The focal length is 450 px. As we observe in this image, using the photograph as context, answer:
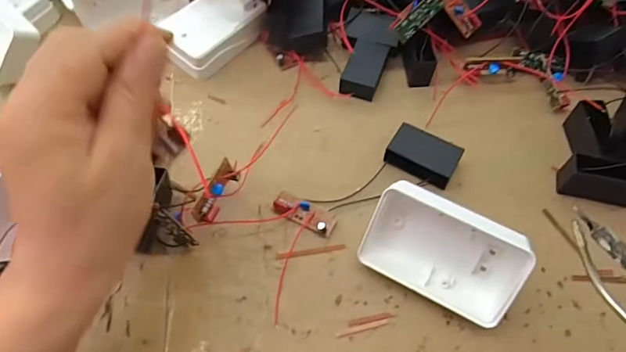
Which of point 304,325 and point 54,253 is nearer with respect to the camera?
point 54,253

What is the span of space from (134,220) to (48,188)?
1.44 inches

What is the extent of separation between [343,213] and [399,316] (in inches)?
2.99

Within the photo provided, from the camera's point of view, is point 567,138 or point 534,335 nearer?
point 534,335

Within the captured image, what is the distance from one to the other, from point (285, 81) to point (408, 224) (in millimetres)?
164

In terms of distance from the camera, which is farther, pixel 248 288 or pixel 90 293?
pixel 248 288

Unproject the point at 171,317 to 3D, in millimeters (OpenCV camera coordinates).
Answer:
(-87, 87, 278)

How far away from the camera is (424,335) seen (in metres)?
0.274

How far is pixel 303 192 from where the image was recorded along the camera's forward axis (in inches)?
12.63

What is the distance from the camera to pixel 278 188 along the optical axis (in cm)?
32.2

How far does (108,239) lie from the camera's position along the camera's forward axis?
192 mm

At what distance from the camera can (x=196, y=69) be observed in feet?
1.206

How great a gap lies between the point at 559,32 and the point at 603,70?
0.057 metres

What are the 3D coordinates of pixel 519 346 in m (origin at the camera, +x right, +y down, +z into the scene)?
(0.124, 0.102, 0.270)

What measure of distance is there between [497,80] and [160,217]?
0.283 metres

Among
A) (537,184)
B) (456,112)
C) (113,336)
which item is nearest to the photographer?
(113,336)

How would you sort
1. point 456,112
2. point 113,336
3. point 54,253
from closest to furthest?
point 54,253, point 113,336, point 456,112

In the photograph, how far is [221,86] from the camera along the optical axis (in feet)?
1.225

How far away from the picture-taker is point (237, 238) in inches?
12.02

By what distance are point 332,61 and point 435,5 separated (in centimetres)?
9.3

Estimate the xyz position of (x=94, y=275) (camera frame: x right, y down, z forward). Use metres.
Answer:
(-0.094, 0.043, 0.195)

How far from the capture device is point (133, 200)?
194mm

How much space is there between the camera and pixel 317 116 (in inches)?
13.98
